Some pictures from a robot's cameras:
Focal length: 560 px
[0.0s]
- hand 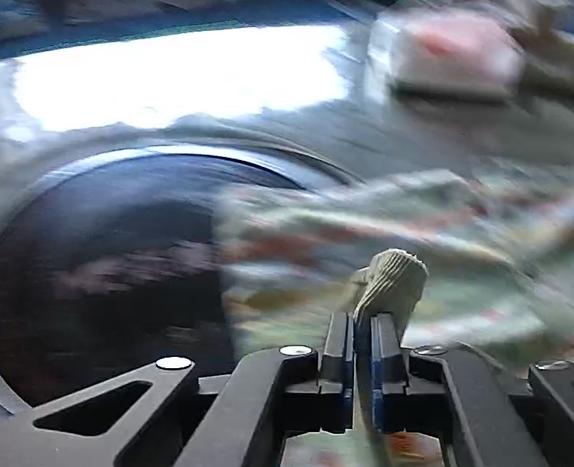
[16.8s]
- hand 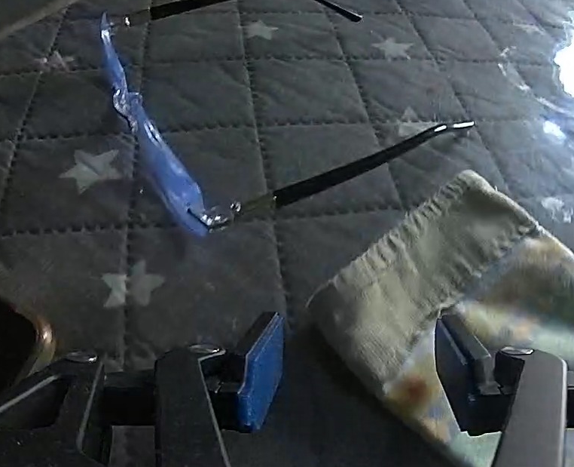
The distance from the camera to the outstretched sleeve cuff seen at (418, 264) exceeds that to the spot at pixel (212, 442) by 12.1 centimeters.
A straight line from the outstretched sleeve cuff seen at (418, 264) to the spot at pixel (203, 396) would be 12.2 centimeters long.
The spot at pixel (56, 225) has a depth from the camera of 20.5 centimeters.
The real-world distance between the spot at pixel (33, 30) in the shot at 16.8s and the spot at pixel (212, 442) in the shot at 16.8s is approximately 29.8 centimeters.
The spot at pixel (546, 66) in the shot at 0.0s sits 54.2 centimeters from the camera.
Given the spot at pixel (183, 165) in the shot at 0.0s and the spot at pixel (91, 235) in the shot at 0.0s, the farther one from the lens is the spot at pixel (183, 165) in the shot at 0.0s.
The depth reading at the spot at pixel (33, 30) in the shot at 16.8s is 29.2 centimeters.
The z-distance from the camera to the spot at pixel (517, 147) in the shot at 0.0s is 43.4 centimeters.
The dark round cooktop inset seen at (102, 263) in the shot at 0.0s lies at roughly 31.1 centimeters from the camera.
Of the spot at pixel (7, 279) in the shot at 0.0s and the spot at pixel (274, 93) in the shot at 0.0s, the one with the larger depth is the spot at pixel (274, 93) in the shot at 0.0s.
